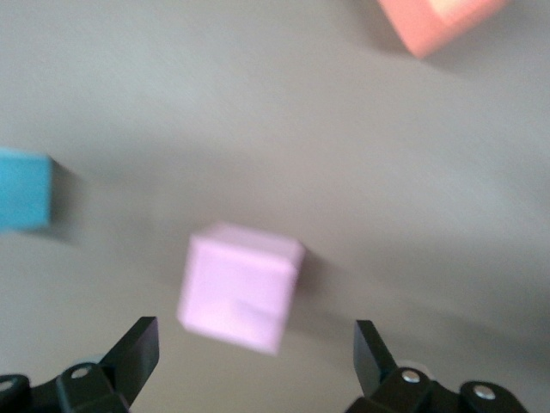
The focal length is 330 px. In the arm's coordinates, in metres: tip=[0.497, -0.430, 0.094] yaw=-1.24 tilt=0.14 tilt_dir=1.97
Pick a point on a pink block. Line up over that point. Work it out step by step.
Pink block: at (241, 270)
Where the gripper would land: (268, 309)
Error right in the picture ≈ -0.016 m
Error up in the picture ≈ 0.024 m
Picture right, in the arm's axes = (cos(yaw), sin(yaw)) = (cos(-1.24), sin(-1.24)) = (0.325, -0.946)
Picture up, in the arm's axes = (-sin(yaw), cos(yaw)) = (0.946, 0.325)
Move = error right × picture right + error up × picture up = -0.016 × (0.325, -0.946) + 0.024 × (0.946, 0.325) = (0.018, 0.023) m
Target = tip + move = (0.497, -0.430) + (0.018, 0.023) = (0.515, -0.407) m
Distance to move = √(0.018² + 0.023²) = 0.029 m
Lined up to begin with (within 0.02 m)? 0.029 ≥ 0.02, so no
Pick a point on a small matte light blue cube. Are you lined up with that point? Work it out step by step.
Small matte light blue cube: at (26, 172)
Where the gripper would land: (268, 309)
Error right in the picture ≈ -0.196 m
Error up in the picture ≈ 0.085 m
Picture right, in the arm's axes = (cos(yaw), sin(yaw)) = (cos(-1.24), sin(-1.24)) = (0.325, -0.946)
Picture up, in the arm's axes = (-sin(yaw), cos(yaw)) = (0.946, 0.325)
Move = error right × picture right + error up × picture up = -0.196 × (0.325, -0.946) + 0.085 × (0.946, 0.325) = (0.017, 0.213) m
Target = tip + move = (0.497, -0.430) + (0.017, 0.213) = (0.514, -0.217) m
Distance to move = √(0.017² + 0.213²) = 0.214 m
Lined up (within 0.02 m)? 0.214 ≥ 0.02, so no
